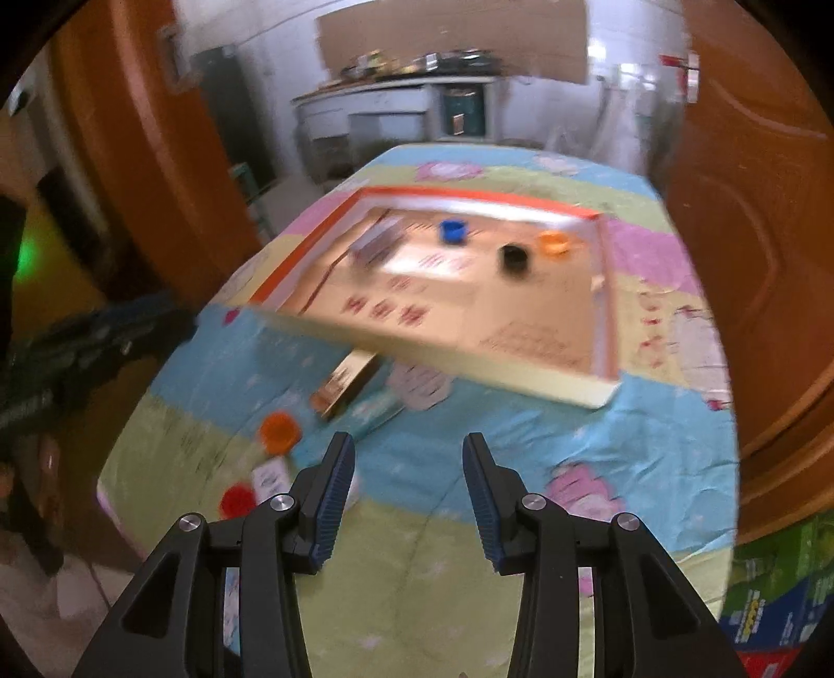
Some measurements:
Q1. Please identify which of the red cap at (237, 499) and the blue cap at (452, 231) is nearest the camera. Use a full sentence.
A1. Measured from the camera, the closer of the red cap at (237, 499) and the blue cap at (452, 231) is the red cap.

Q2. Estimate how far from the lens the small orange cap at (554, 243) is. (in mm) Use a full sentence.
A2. Looking through the camera, the small orange cap at (554, 243) is about 282 millimetres away.

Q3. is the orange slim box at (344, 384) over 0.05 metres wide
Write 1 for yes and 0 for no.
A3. 0

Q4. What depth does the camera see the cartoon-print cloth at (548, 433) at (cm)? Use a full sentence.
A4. The camera is separated from the cartoon-print cloth at (548, 433) by 18.7 centimetres.

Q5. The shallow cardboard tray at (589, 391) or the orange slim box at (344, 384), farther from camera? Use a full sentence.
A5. When the shallow cardboard tray at (589, 391) and the orange slim box at (344, 384) are compared by camera distance, the farther is the orange slim box.

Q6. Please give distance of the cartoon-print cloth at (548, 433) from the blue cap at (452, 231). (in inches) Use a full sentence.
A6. The straight-line distance between the cartoon-print cloth at (548, 433) and the blue cap at (452, 231) is 8.7 inches.

